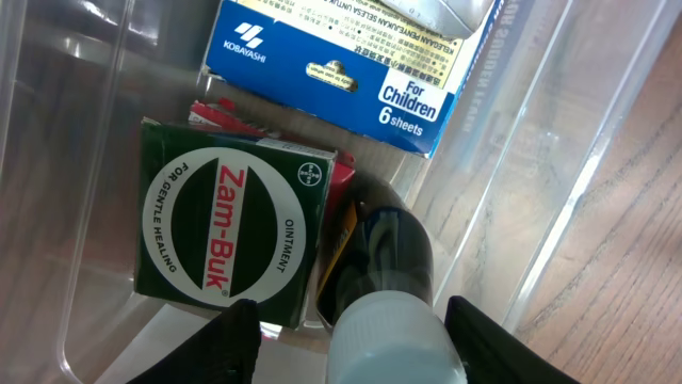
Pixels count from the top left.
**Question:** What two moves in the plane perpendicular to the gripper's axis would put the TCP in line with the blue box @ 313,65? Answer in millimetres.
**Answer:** left: 11, up: 57

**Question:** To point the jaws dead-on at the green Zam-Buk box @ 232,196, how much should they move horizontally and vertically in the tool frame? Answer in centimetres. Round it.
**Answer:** left: 3, up: 2

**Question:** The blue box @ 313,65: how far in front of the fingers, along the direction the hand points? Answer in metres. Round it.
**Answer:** 0.07

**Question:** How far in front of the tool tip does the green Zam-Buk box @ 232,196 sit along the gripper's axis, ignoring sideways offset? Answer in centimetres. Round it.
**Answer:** 3

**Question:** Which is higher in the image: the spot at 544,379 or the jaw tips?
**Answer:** the jaw tips

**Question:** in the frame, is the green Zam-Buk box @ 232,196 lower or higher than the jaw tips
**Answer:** higher

